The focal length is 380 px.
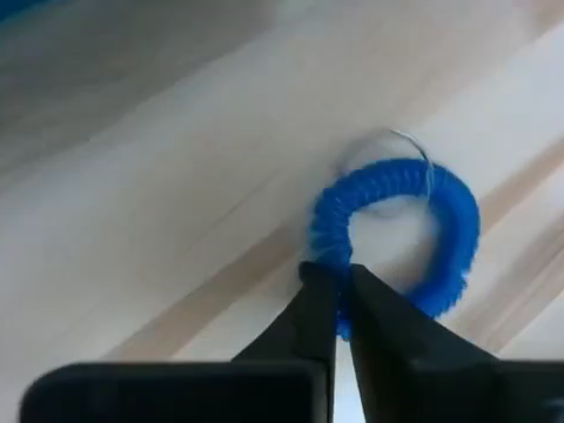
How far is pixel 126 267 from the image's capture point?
8.7 centimetres

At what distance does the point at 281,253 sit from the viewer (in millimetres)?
95

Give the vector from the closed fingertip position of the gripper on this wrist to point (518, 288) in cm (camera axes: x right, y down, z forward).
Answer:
(5.7, 0.4, 0.6)

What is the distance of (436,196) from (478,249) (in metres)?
0.023

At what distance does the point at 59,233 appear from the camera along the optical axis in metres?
0.083

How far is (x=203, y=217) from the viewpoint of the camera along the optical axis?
8.9 cm

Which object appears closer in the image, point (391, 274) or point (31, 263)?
point (31, 263)

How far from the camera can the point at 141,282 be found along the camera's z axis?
0.089 metres

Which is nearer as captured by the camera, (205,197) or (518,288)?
(205,197)

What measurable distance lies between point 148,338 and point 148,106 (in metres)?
0.053

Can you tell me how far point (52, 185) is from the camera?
8.1cm

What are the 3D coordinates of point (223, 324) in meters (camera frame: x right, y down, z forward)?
(-0.014, 0.028, 0.095)

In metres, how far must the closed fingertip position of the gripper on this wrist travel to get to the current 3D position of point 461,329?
0.041

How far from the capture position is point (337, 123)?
0.301 ft

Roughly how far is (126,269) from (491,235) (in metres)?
0.099

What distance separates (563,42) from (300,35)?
0.253 feet

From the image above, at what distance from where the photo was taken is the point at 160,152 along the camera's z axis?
3.32 inches

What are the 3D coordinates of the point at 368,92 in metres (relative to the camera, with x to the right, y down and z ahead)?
(0.021, -0.029, 0.092)

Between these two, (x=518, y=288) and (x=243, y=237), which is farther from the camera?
(x=518, y=288)

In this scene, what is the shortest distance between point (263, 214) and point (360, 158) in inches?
1.10

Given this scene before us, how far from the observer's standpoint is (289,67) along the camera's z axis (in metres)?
0.087

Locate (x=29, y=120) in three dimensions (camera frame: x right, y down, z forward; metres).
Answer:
(-0.050, -0.018, 0.078)

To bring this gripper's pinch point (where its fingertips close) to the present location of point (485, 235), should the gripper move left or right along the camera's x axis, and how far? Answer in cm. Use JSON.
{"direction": "right", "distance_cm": 4.2}
